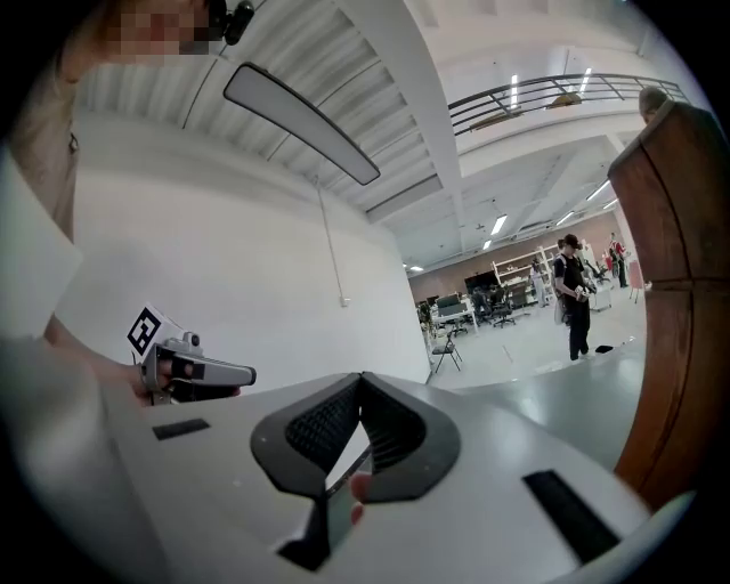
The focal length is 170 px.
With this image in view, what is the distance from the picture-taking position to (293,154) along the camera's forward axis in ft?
3.921

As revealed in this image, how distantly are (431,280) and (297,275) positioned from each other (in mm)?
5123

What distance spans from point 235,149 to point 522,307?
7.891 meters

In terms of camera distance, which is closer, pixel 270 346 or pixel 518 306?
pixel 270 346

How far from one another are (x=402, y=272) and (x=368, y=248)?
106.2cm

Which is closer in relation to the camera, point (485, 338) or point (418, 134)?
point (418, 134)

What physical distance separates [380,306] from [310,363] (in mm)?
1142

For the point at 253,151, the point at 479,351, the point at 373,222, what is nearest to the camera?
the point at 253,151

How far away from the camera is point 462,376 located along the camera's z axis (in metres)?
2.507

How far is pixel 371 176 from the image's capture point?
4.104 ft

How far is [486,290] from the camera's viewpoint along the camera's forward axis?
5.034 metres

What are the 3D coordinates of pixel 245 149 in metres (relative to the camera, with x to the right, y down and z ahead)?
(-0.928, -1.083, 0.960)

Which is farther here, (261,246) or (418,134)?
(418,134)

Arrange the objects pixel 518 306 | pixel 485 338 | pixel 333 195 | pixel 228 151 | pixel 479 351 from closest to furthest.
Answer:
pixel 228 151
pixel 333 195
pixel 479 351
pixel 485 338
pixel 518 306

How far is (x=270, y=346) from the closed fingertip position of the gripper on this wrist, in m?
0.951

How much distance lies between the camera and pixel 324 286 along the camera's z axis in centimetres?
134.3

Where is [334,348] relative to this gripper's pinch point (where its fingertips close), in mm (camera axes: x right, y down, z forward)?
(-221, 398, 1143)

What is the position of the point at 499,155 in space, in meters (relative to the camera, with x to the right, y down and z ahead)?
(1.527, -1.519, 1.365)

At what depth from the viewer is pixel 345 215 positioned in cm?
192.4

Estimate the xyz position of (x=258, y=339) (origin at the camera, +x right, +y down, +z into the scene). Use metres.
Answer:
(-0.569, 0.270, 0.815)

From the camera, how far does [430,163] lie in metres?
1.670

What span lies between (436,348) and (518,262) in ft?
14.253

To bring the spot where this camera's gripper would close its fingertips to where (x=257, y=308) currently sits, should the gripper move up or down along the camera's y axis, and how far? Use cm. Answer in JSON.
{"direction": "down", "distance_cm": 5.6}

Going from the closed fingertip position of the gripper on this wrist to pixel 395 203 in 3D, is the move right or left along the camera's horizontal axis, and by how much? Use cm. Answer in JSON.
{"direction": "right", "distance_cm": 42.3}

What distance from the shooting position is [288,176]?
4.264ft

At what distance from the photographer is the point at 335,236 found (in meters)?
1.663

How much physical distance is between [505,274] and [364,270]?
17.658 ft
